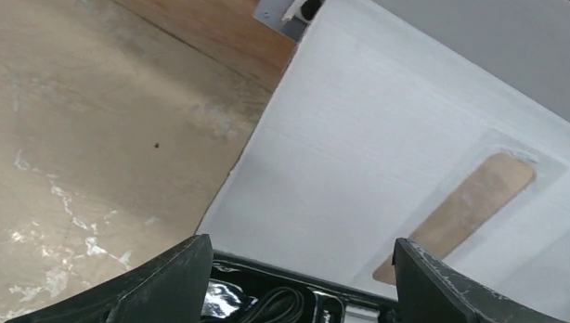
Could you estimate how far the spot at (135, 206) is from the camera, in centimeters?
Maybe 35.3 cm.
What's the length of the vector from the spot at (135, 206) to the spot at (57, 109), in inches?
Somewhere around 4.1 in.
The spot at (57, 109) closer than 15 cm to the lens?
no
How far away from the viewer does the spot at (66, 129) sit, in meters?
The depth is 0.353 m.
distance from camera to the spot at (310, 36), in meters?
Close to 0.203 m.
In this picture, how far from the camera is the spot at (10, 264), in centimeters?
Looks like 30.8 cm.
